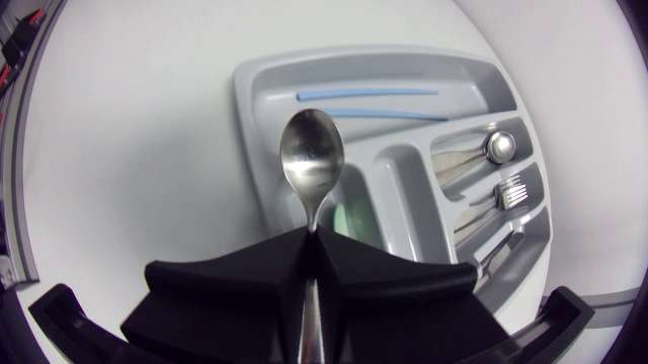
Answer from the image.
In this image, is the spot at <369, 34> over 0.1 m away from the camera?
Yes
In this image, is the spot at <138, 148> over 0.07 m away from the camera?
Yes
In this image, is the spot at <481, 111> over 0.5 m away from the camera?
No
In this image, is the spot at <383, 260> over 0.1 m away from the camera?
No
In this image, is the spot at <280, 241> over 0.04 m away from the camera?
Yes
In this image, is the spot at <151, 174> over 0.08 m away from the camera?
Yes
